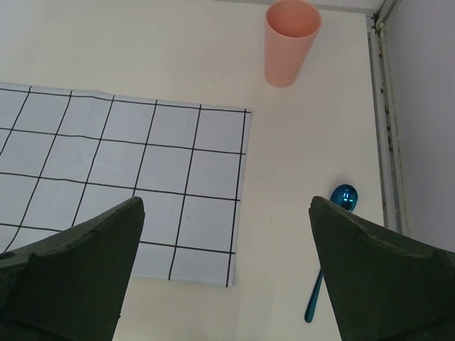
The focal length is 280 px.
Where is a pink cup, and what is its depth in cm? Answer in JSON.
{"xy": [293, 20], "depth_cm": 46.2}
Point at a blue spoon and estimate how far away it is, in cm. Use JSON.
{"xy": [345, 195], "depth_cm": 42.0}
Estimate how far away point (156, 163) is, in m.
0.47
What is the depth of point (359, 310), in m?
0.09
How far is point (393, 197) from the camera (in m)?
0.49
